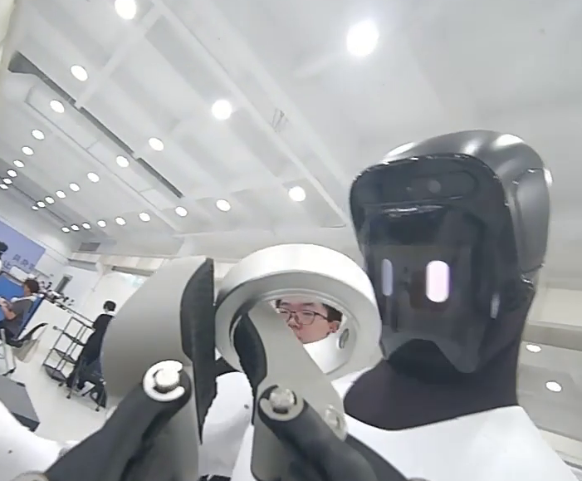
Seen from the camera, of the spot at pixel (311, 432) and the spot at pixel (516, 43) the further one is the spot at pixel (516, 43).
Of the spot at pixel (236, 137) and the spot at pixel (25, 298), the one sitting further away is the spot at pixel (236, 137).
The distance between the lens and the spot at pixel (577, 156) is 526 cm.
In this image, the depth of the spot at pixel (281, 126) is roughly 637 cm.
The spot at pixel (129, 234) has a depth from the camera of 836 cm.
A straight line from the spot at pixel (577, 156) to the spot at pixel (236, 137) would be 458 cm long.
